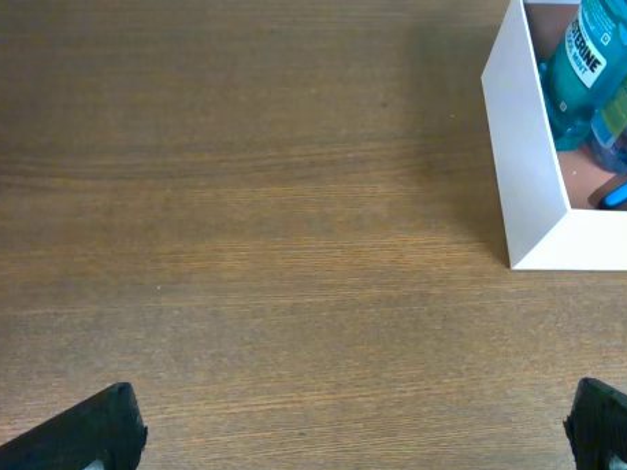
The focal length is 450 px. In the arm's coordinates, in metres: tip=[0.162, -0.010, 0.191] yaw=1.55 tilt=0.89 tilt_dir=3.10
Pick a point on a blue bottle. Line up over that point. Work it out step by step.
Blue bottle: at (619, 28)
Spot straight below the gripper: (347, 435)
Error right in the image ≈ 0.160 m
Error up in the image ≈ 0.225 m
Image right, in the arm's axes = (cos(yaw), sin(yaw)) = (cos(1.55), sin(1.55)) = (0.021, 1.000)
Image up, in the arm's axes = (-sin(yaw), cos(yaw)) = (-1.000, 0.021)
Move = error right · image right + error up · image up = 0.160 · (0.021, 1.000) + 0.225 · (-1.000, 0.021) = (-0.222, 0.165) m
Target = tip + move = (0.162, -0.010) + (-0.222, 0.165) = (-0.060, 0.155) m
Length of the move = √((-0.222)² + 0.165²) = 0.277 m
Already lined up (within 0.02 m)? 0.277 ≥ 0.02, so no
